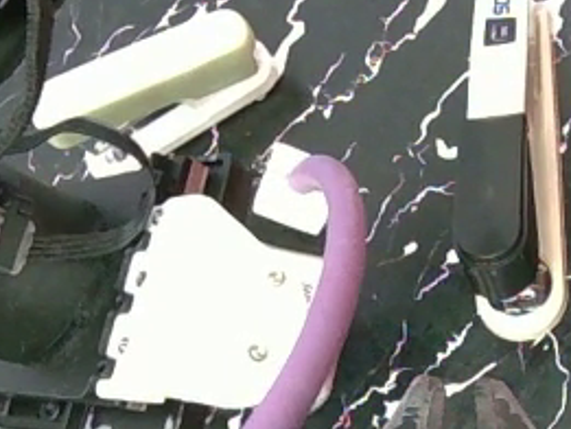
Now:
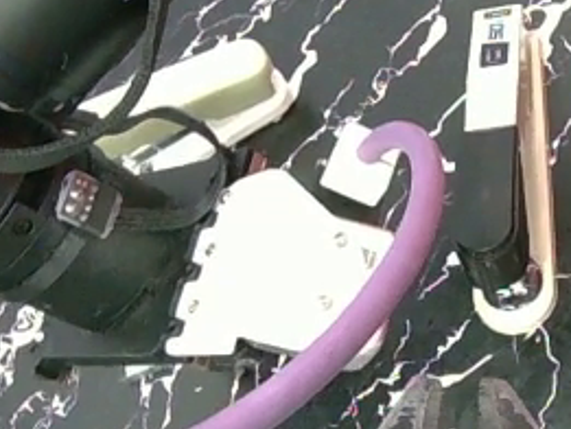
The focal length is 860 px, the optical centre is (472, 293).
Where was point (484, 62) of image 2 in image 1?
[488, 39]
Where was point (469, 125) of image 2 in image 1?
[471, 111]
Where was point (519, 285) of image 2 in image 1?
[527, 290]
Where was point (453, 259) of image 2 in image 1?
[453, 257]
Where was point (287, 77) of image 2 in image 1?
[272, 51]
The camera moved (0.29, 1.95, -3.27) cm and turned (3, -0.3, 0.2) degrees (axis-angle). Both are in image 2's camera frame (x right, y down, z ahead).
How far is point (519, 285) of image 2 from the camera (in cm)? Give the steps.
Match in image 1: (527, 290)
Lens distortion: small
With the camera's turn undone = (527, 290) rotated by (-3, 0.3, -0.2) degrees = (532, 335)
Shift in y = 335 - 285 = 50 px
Pixels from centre = 335 - 293 = 42 px
Depth = (focal length * move down - pixels from centre * move ahead) / shift = (860 * 1.95 - 42 * (-3.27)) / 50 = (1677 - (-137.34)) / 50 = 1814.34 / 50 = 36.3 cm
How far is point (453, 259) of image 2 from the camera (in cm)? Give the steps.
Match in image 1: (453, 257)
Lens distortion: small
With the camera's turn undone = (453, 257) rotated by (-3, 0.3, -0.2) degrees = (457, 302)
Shift in y = 302 - 259 = 43 px
Pixels from centre = 302 - 293 = 9 px
Depth = (focal length * move down - pixels from centre * move ahead) / shift = (860 * 1.95 - 9 * (-3.27)) / 43 = (1677 - (-29.43)) / 43 = 1706.43 / 43 = 39.7 cm
